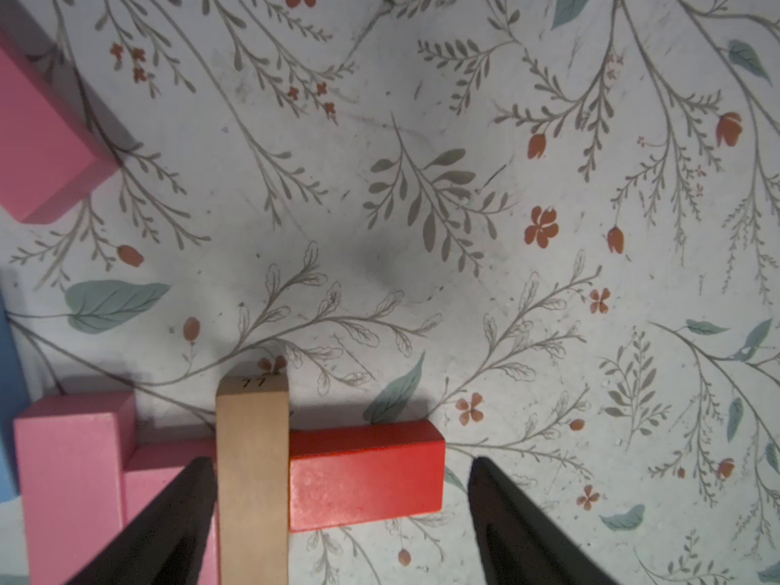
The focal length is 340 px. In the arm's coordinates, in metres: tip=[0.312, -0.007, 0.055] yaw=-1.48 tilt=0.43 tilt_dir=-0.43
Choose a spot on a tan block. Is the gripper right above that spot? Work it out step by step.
Tan block: at (250, 400)
Going straight down, the gripper lands at: (317, 405)
Offset right in the image ≈ -0.024 m
Offset up in the image ≈ 0.010 m
Image right, in the arm's axes = (cos(yaw), sin(yaw)) = (cos(-1.48), sin(-1.48)) = (0.091, -0.996)
Image up, in the arm's axes = (-sin(yaw), cos(yaw)) = (0.996, 0.091)
Move = offset right × image right + offset up × image up = -0.024 × (0.091, -0.996) + 0.010 × (0.996, 0.091) = (0.008, 0.025) m
New position = tip + move = (0.312, -0.007) + (0.008, 0.025) = (0.320, 0.018) m
Length of the move = √(0.008² + 0.025²) = 0.026 m
Lined up (within 0.02 m)? 0.026 ≥ 0.02, so no
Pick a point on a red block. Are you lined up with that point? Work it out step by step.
Red block: at (365, 474)
Going straight down, the gripper lands at: (317, 405)
Offset right in the image ≈ 0.015 m
Offset up in the image ≈ -0.019 m
Image right, in the arm's axes = (cos(yaw), sin(yaw)) = (cos(-1.48), sin(-1.48)) = (0.091, -0.996)
Image up, in the arm's axes = (-sin(yaw), cos(yaw)) = (0.996, 0.091)
Move = offset right × image right + offset up × image up = 0.015 × (0.091, -0.996) + (-0.019) × (0.996, 0.091) = (-0.018, -0.017) m
New position = tip + move = (0.312, -0.007) + (-0.018, -0.017) = (0.294, -0.024) m
Length of the move = √((-0.018)² + (-0.017)²) = 0.025 m
Lined up (within 0.02 m)? 0.025 ≥ 0.02, so no
